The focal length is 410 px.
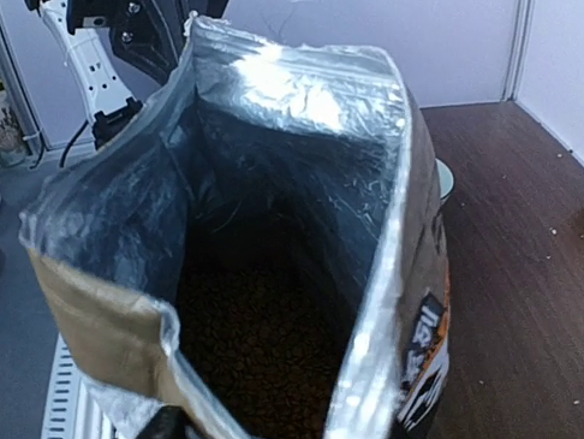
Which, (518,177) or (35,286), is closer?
(35,286)

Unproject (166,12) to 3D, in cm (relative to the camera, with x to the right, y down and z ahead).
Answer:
(-6.1, -10.3, 17.8)

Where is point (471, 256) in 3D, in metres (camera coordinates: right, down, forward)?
(0.224, 0.047, 0.475)

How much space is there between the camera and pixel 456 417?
1.092 feet

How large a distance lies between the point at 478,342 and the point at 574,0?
0.629m

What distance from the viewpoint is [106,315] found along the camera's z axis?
8.5 cm

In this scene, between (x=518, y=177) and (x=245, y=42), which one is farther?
(x=518, y=177)

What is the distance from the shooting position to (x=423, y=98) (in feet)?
2.598

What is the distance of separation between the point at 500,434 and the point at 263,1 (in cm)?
68.2

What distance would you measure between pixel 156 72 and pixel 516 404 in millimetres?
415

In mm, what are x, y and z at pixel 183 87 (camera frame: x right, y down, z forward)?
(-48, -58, 169)

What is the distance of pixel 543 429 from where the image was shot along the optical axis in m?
0.308

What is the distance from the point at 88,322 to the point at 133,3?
0.574ft

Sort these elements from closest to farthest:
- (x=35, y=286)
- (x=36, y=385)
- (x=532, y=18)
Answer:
(x=36, y=385)
(x=35, y=286)
(x=532, y=18)

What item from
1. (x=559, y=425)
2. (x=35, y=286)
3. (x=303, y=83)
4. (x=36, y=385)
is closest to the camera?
(x=303, y=83)

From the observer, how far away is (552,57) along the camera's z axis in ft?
2.144

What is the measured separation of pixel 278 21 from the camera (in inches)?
25.20

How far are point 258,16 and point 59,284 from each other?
0.649 m

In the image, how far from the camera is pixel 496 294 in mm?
432

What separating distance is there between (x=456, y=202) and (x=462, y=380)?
0.268 metres

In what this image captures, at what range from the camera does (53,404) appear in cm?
34.8

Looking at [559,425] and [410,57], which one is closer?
[559,425]

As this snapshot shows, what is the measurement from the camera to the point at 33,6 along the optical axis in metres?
0.413
